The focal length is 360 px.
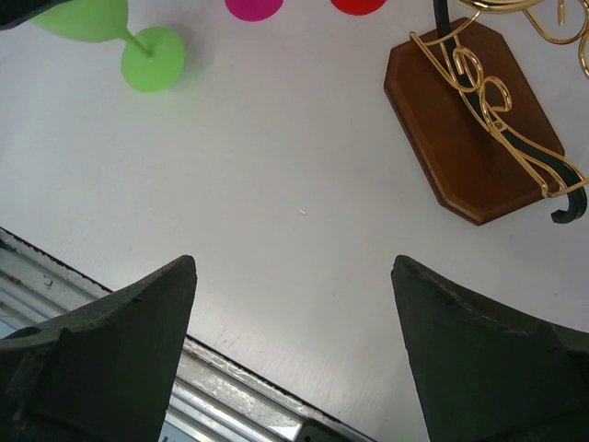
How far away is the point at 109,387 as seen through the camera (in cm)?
7.9

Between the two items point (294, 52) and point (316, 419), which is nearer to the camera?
point (316, 419)

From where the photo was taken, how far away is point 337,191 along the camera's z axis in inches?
15.63

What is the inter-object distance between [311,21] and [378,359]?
389 mm

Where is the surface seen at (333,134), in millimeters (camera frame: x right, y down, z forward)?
(41, -97, 404)

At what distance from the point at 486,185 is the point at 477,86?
10.0cm

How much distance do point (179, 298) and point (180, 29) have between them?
0.415 m

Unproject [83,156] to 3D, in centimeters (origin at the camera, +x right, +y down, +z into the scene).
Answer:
(-25.7, -7.8, 42.8)

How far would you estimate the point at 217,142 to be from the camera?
415mm

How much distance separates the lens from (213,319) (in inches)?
15.52

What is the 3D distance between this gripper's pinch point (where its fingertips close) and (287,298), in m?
0.250

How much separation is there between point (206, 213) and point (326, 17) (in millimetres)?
268

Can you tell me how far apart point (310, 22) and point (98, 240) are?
1.168 feet

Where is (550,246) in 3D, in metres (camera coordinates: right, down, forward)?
(0.264, 0.027, 0.371)

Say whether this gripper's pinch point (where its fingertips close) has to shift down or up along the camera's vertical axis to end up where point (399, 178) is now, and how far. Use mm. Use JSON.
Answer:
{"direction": "up", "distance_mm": 63}

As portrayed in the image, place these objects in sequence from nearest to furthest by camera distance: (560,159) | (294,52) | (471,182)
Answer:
(560,159) < (471,182) < (294,52)

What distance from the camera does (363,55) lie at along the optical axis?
41.1cm

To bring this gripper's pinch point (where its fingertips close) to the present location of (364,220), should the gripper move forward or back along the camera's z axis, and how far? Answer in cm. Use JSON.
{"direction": "forward", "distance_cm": 24.2}

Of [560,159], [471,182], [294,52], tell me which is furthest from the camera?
[294,52]

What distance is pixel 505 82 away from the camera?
0.382m

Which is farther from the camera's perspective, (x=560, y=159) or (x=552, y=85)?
(x=552, y=85)

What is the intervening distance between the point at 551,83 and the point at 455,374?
42.5 centimetres

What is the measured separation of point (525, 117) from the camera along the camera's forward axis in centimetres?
37.7

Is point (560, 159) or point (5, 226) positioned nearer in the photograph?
point (560, 159)

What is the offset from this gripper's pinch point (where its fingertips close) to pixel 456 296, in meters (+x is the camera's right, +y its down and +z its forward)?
(0.046, 0.004, -0.051)

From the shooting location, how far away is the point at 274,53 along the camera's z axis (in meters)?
0.421

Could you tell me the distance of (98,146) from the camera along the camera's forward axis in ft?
1.403
